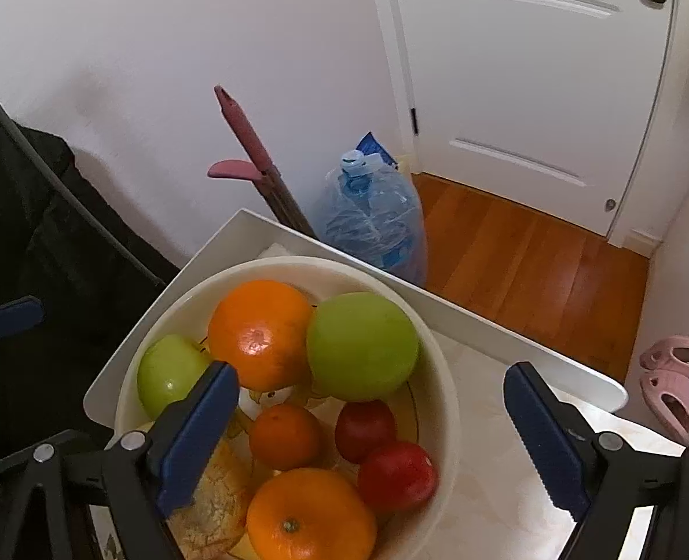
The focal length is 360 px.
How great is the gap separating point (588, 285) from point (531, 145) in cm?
47.4

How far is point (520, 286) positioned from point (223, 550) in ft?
3.441

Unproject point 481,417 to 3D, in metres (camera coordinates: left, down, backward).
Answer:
(-0.070, 0.072, -0.166)

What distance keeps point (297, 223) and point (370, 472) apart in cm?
39.2

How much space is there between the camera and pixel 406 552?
0.114 metres

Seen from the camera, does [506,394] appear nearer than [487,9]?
Yes

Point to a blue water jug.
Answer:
(373, 216)

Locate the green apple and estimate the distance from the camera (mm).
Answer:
(360, 343), 145 mm

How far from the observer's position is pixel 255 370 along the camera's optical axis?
16.8 cm

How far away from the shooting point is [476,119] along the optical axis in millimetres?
984

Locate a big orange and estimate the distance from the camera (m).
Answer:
[260, 334], 0.168 m

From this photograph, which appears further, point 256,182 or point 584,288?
point 584,288

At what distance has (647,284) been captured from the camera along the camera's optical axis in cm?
84.0

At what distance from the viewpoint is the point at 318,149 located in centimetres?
93.3

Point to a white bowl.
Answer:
(443, 429)

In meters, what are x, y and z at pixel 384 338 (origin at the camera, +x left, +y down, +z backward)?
(-0.017, 0.025, -0.147)

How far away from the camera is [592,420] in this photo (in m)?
0.142

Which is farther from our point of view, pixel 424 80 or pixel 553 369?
pixel 424 80

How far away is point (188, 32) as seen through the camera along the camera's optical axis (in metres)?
0.499

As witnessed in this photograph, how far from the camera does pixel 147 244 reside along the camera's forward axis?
0.561m

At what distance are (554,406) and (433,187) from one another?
1297 mm
